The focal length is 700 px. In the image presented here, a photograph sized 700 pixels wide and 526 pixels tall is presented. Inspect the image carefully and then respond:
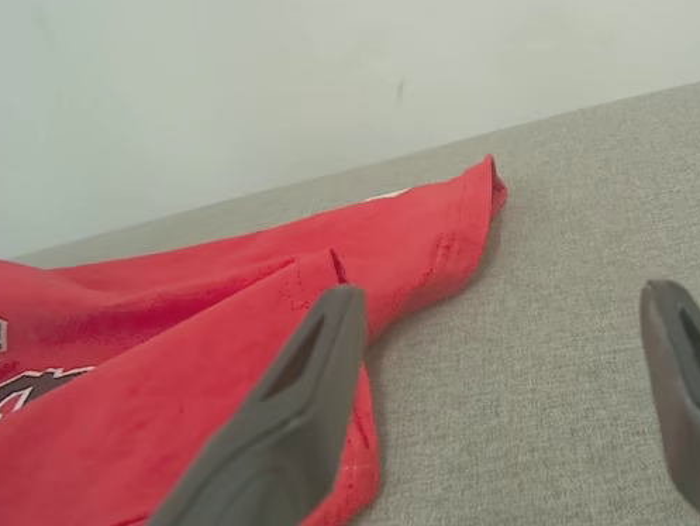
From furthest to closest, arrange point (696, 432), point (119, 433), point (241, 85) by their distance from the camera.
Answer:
point (241, 85) > point (119, 433) > point (696, 432)

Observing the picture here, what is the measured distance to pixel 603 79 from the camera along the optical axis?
1.844ft

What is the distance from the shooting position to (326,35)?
60.5 centimetres

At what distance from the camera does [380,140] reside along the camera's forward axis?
639 millimetres

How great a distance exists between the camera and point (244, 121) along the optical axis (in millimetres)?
661

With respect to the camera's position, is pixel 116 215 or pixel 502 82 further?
pixel 116 215

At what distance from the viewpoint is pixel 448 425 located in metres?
0.222

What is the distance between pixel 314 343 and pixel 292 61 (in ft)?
1.822

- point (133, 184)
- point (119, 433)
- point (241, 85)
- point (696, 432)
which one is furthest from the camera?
point (133, 184)

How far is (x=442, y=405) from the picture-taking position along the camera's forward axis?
23.1cm

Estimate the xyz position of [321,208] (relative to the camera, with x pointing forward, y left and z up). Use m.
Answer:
(0.414, 0.014, 0.031)

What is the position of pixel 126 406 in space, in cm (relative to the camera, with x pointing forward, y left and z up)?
(24.6, 7.0, -4.7)

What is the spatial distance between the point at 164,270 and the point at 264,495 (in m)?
0.296

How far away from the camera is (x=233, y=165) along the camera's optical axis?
2.246 ft

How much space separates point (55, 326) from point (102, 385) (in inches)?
4.10

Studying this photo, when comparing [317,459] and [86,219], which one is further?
[86,219]

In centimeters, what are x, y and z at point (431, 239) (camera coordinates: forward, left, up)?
(27.7, -3.3, 1.0)

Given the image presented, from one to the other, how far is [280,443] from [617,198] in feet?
0.824

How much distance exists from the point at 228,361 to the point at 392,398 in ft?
0.185

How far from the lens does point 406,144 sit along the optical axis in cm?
63.4

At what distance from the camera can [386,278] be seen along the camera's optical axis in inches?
10.59

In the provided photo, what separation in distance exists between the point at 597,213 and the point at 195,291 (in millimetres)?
178
